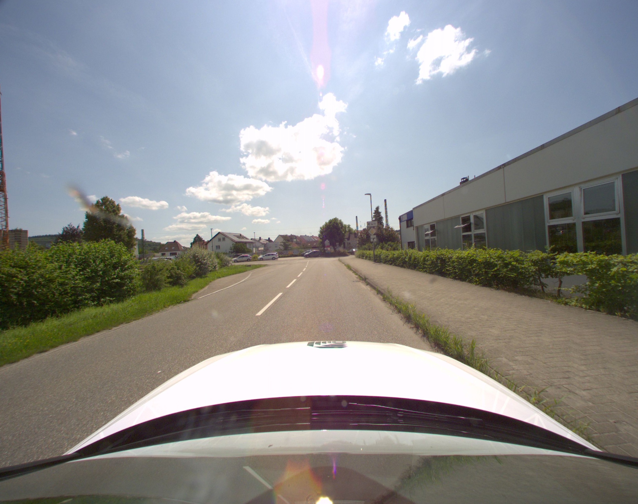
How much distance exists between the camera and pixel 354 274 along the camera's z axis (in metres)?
14.5

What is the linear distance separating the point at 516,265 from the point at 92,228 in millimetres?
46192

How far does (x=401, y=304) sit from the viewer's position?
5.53m

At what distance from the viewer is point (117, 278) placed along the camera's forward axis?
9.78 m

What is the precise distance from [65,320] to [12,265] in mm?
1912

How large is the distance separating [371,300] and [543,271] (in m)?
4.24

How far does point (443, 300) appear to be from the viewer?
5.83m

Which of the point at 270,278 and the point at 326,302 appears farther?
the point at 270,278

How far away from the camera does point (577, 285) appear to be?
4855mm

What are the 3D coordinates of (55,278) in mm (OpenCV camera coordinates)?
(-8217, 861, 7316)

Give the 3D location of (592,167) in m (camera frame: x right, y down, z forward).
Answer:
(7.24, -2.19, 6.43)

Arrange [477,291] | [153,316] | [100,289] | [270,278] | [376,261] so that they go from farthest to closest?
[376,261], [270,278], [100,289], [153,316], [477,291]

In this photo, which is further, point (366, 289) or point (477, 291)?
point (366, 289)

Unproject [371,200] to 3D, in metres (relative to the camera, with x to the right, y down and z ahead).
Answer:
(4.67, -4.74, 23.12)

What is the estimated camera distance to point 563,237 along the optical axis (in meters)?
9.03

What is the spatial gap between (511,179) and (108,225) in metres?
45.6

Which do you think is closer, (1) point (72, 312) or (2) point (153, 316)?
(2) point (153, 316)

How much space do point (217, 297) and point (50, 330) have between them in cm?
465

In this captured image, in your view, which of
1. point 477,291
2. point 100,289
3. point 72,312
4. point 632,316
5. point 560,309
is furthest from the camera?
point 100,289

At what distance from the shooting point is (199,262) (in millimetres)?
19977

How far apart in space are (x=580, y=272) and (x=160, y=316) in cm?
999

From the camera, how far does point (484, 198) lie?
10.8m

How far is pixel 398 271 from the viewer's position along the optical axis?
42.2 feet
